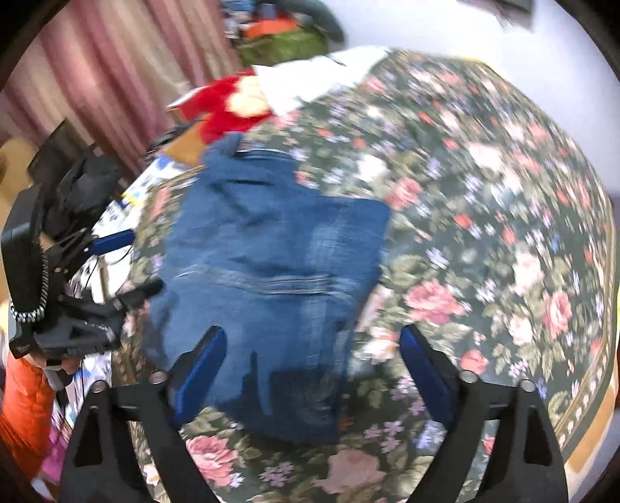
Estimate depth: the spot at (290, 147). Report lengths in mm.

Seen from the camera, the spot at (290, 147) lies at a depth of 346mm.

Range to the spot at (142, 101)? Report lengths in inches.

Relative to the camera, the spot at (142, 101) sits at a depth of 37.0in.

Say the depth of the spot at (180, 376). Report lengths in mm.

The camera is separated from the spot at (180, 376) by 70mm.

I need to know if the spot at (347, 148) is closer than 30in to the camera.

Yes

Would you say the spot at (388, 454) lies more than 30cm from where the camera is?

No

